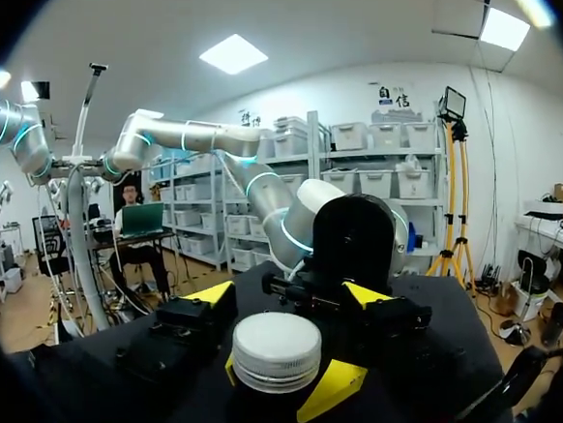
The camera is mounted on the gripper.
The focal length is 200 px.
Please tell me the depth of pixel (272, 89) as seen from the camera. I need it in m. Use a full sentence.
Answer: The estimated depth of pixel (272, 89) from the camera is 2.589 meters.
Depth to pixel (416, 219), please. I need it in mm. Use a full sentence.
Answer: Pixel (416, 219) sits 1741 millimeters from the camera.
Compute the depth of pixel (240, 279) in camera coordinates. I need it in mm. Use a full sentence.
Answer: From the viewpoint of this photo, pixel (240, 279) is 603 millimeters away.
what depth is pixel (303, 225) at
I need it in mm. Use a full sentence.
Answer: Pixel (303, 225) sits 317 millimeters from the camera.
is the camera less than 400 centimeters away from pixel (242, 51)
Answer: Yes.
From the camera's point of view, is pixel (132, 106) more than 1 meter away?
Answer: Yes.
